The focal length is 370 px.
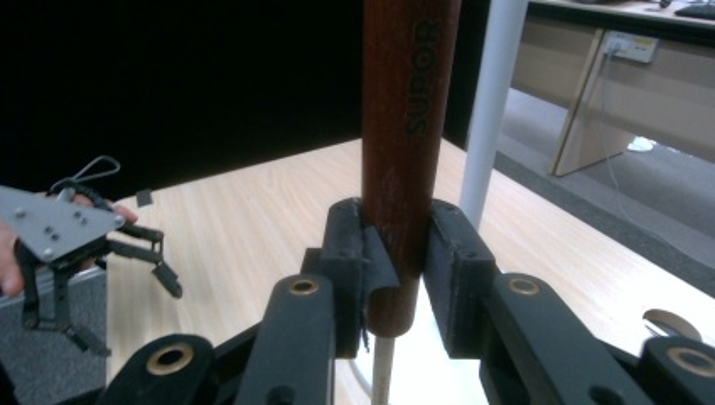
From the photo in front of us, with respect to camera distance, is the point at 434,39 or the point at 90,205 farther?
the point at 90,205

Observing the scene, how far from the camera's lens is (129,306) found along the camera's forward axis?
0.408 m

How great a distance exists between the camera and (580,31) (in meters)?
1.520

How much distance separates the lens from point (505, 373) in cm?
6.9

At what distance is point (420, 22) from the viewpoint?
67 millimetres

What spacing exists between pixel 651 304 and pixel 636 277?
4.1 centimetres

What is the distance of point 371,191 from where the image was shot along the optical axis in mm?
87

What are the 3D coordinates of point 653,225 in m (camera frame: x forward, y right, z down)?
(1.538, 1.255, 0.097)

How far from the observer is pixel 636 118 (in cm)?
146.3

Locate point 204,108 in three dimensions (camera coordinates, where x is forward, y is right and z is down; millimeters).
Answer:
(765, -318, -195)

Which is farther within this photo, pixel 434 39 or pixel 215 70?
pixel 215 70

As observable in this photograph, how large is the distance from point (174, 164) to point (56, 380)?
0.756m

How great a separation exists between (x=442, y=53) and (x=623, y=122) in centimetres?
182.6

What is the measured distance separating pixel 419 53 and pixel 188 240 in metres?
0.497

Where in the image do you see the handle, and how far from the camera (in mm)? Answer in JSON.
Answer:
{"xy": [408, 127], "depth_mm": 77}

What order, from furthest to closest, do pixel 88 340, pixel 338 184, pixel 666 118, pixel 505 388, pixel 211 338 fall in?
pixel 666 118, pixel 338 184, pixel 211 338, pixel 88 340, pixel 505 388

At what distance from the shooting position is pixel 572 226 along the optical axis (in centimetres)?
51.9

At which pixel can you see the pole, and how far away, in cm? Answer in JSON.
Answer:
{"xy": [493, 102], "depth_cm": 24.2}

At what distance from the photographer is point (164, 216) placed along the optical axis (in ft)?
1.764
